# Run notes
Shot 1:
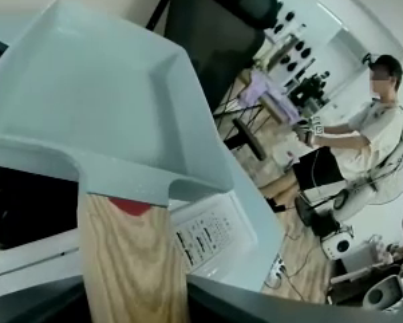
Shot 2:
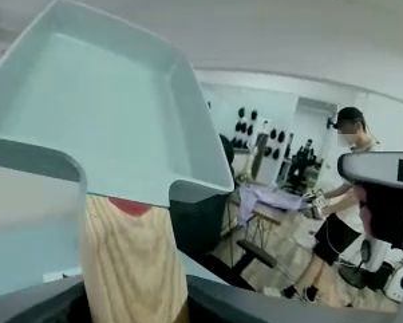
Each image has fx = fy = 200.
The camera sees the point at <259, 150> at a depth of 3.13 m.
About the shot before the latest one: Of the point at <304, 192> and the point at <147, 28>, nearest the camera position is the point at <147, 28>.
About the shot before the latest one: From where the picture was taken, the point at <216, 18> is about 0.72 m away.
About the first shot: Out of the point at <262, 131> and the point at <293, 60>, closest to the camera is the point at <262, 131>.
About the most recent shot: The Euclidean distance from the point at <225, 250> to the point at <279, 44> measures 2.85 m.
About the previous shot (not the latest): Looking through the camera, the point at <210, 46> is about 0.79 m away.
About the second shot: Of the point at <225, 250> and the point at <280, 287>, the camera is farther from the point at <225, 250>.
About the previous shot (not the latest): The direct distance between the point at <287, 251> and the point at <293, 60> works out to 3.83 m.
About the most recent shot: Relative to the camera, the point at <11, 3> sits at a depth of 2.38 m.
